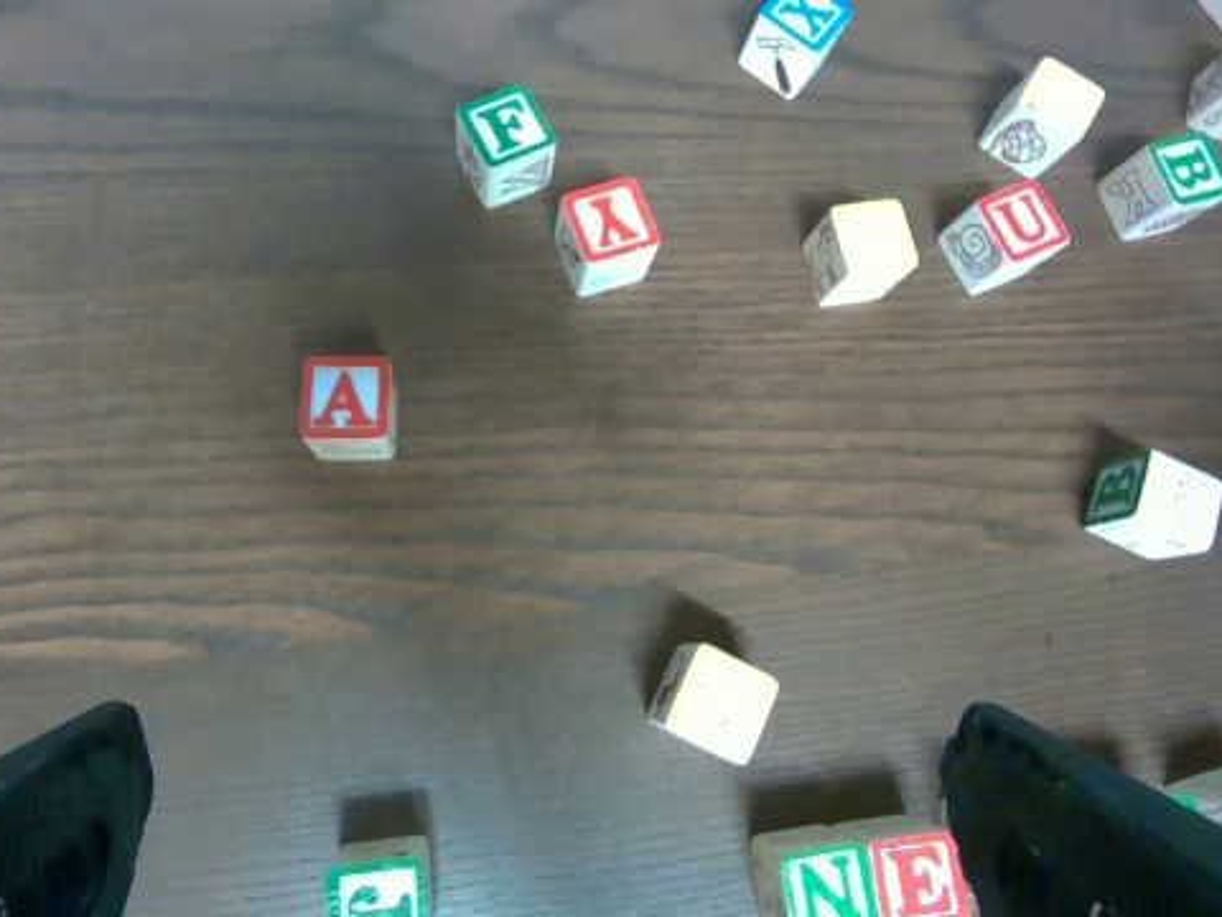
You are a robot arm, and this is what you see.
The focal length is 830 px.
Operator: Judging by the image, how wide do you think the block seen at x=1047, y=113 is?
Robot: approximately 35 mm
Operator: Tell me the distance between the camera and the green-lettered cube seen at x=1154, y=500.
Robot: approximately 303 mm
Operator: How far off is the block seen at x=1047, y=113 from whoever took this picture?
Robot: approximately 342 mm
